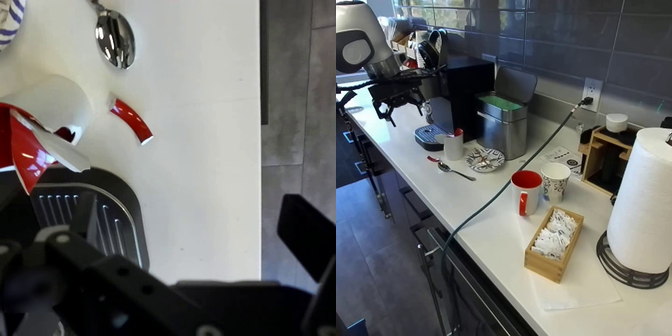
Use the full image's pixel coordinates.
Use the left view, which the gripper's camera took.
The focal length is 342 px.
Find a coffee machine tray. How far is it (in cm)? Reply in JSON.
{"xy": [120, 224], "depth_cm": 38.6}
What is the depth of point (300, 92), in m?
1.111
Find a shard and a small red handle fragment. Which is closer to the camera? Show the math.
Shard: at (30, 156), depth ≈ 30.7 cm
Small red handle fragment: at (132, 121), depth ≈ 35.7 cm
Comparison: 30.7 < 35.7
Closer to the camera: shard
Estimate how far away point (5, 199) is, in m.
0.368
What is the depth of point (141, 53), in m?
0.328
